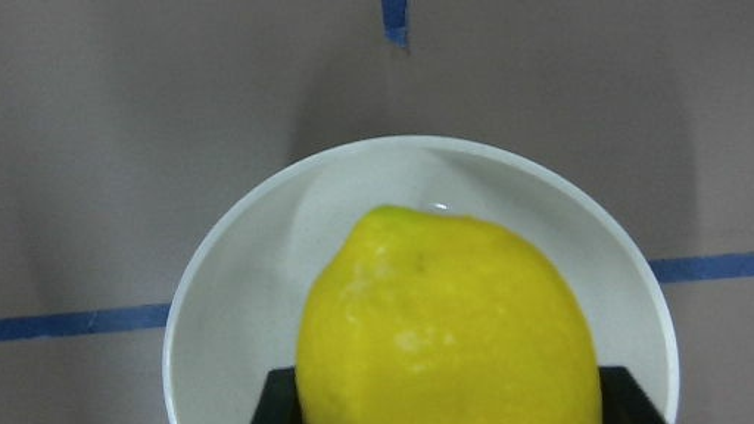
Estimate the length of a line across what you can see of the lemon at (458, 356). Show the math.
True size ~ 6.1 cm
Endpoints: (296, 356), (594, 356)
Size in the image = 594 - 296 = 298 px
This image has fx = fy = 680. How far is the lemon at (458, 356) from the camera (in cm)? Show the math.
Distance = focal length * true size / size in the image = 680 * 6.1 / 298 = 13.9 cm
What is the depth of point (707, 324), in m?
0.267
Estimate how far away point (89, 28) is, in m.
0.257
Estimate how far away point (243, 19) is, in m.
0.253
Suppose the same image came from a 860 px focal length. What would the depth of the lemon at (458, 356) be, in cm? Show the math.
Distance = focal length * true size / size in the image = 860 * 6.1 / 298 = 17.6 cm
